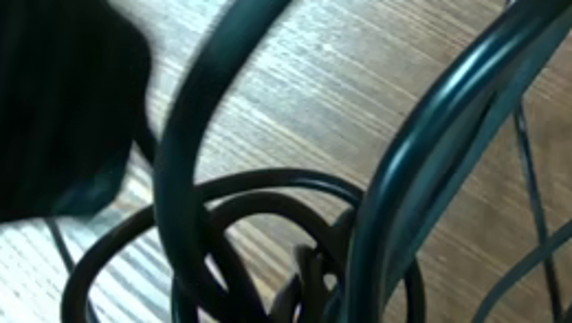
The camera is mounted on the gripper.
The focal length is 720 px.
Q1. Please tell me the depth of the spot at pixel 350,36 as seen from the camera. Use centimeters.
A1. That's 26.4 cm.

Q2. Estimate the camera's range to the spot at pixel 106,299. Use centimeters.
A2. Depth: 29.8 cm.

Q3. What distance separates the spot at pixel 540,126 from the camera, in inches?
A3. Its depth is about 9.5 in.

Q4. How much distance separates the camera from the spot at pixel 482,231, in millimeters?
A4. It's roughly 246 mm from the lens.

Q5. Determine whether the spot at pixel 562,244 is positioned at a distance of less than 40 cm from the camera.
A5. Yes.

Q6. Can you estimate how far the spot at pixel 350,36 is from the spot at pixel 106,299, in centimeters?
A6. Best guess: 14.6 cm.

